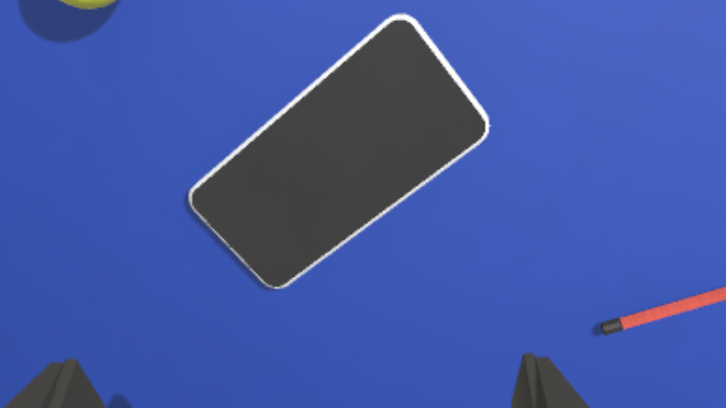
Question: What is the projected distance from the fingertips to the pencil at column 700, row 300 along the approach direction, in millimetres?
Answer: Roughly 164mm ahead of the tips.

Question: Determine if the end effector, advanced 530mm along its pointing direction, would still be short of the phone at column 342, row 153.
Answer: No

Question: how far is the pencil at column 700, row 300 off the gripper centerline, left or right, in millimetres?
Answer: Close to 187mm to the right.

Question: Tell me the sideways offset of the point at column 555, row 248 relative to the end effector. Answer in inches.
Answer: 4.3in to the right, roughly.

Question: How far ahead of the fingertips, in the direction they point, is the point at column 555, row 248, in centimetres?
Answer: About 18.8cm, forward only.

